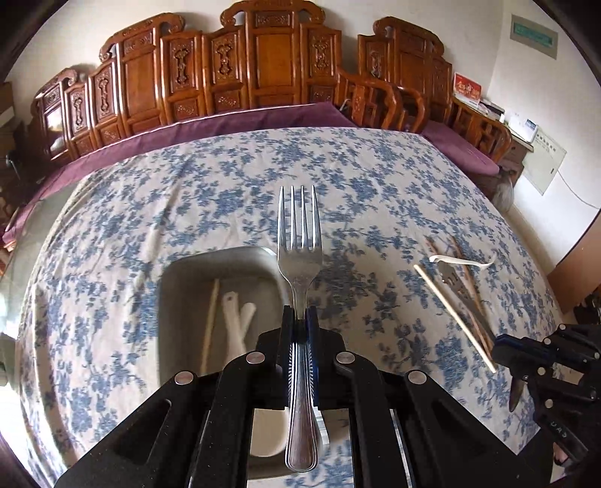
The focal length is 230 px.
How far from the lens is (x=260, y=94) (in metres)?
0.944

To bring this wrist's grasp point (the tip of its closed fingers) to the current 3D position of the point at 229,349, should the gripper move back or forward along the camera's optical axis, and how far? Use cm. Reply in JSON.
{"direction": "forward", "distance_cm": 8.4}

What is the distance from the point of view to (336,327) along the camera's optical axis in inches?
9.34

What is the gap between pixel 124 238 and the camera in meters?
0.298

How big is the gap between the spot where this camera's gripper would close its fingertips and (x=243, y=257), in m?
0.125

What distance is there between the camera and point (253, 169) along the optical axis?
41.1 cm

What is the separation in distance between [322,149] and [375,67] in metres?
1.003

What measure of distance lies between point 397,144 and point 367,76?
2.648ft

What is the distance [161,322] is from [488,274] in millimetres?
453

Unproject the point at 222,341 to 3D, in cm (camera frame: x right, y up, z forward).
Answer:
(-8.1, -8.9, 21.9)

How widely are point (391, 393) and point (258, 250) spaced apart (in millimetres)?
188

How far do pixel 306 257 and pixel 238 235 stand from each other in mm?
186

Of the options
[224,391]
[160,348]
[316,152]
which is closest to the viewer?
[224,391]

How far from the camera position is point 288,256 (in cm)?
14.6

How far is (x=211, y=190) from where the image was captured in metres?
0.369

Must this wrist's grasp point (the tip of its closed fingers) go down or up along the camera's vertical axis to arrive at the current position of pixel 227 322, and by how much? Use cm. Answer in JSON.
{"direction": "down", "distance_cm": 3.7}

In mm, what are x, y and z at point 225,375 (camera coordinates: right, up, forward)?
(-25, -41, 68)

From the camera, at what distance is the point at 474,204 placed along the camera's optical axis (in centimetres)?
40.0

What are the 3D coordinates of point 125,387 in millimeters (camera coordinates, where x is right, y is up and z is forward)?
(-195, -148, 171)

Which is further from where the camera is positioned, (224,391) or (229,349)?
(229,349)

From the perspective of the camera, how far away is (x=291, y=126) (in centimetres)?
81.1

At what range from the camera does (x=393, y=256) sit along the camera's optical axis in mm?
299

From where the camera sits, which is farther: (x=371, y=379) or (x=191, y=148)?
(x=191, y=148)

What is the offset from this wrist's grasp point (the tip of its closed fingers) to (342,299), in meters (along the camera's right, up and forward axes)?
(0.049, -0.015, 0.128)

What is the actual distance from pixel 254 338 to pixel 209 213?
20.9 cm

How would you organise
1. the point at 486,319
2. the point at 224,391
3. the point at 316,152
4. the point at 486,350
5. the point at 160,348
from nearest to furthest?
the point at 224,391
the point at 160,348
the point at 486,350
the point at 486,319
the point at 316,152

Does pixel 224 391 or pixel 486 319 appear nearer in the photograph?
pixel 224 391
